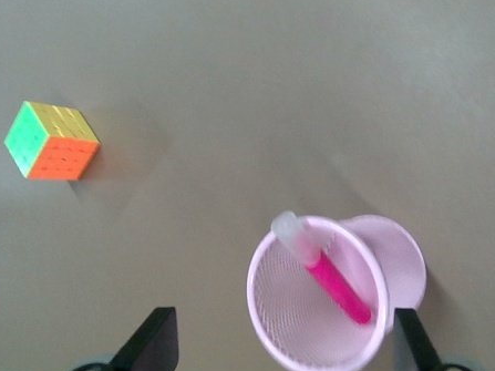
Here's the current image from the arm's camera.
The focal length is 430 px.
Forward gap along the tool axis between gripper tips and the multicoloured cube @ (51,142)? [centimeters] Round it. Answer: Around 28 cm forward.
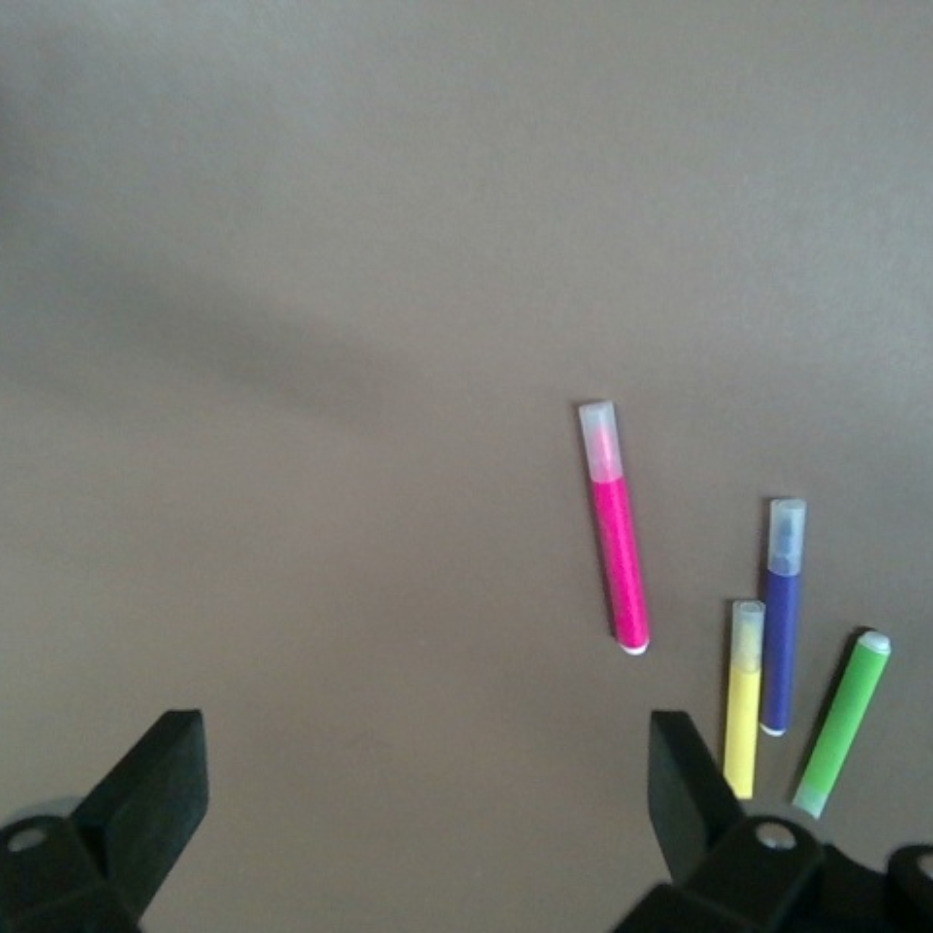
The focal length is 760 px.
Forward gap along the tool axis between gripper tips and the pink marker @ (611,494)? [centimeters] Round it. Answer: Around 20 cm forward.
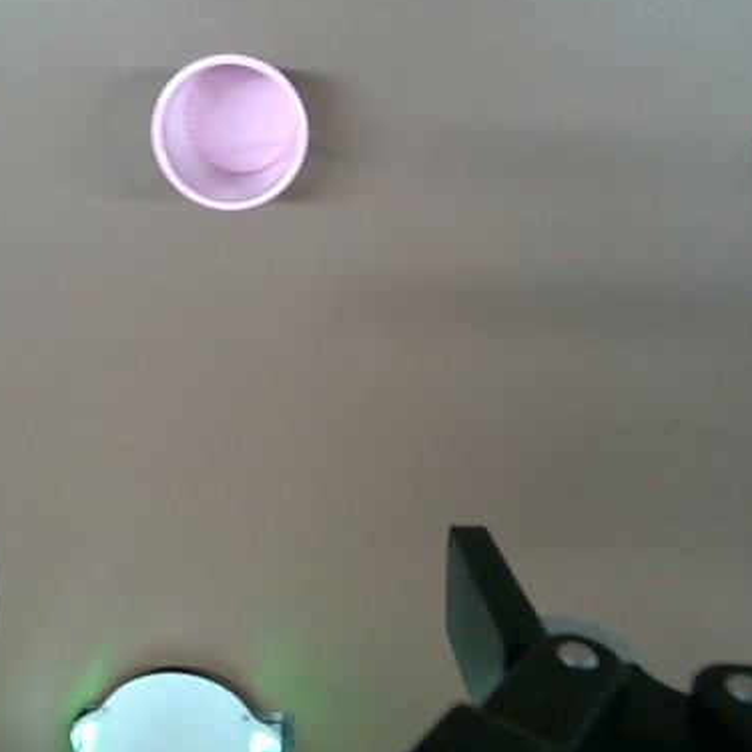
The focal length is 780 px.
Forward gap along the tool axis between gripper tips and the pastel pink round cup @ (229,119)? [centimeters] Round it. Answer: Around 39 cm forward.
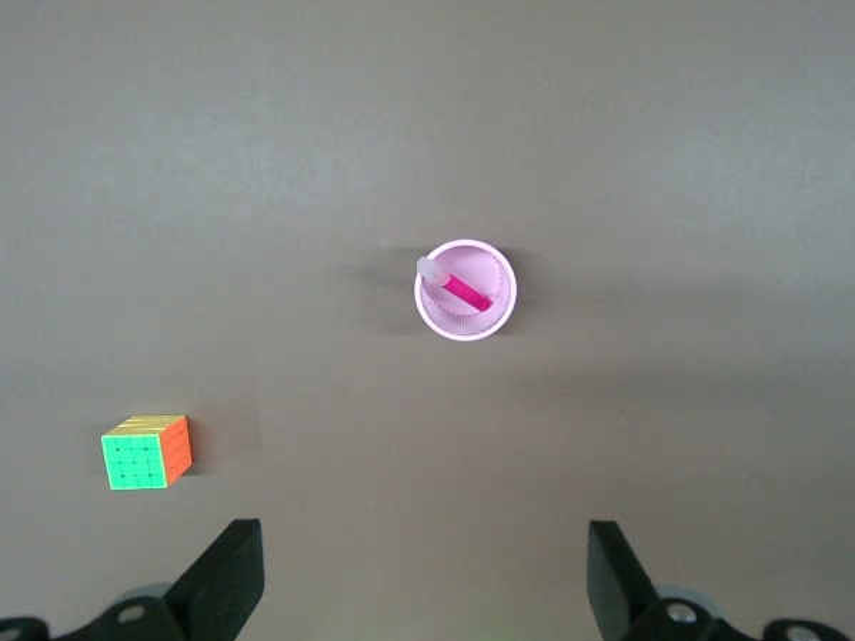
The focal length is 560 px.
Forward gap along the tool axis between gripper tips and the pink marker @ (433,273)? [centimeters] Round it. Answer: Around 32 cm forward.
